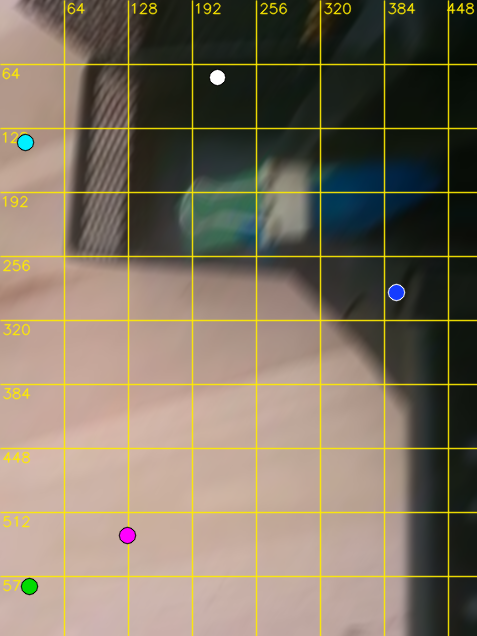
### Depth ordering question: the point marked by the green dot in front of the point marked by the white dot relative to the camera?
no

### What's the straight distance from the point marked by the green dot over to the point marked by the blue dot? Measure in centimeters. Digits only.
17.5

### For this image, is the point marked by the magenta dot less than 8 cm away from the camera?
no

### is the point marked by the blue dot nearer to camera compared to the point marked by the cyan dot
yes

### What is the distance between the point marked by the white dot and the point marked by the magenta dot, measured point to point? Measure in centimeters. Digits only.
14.1

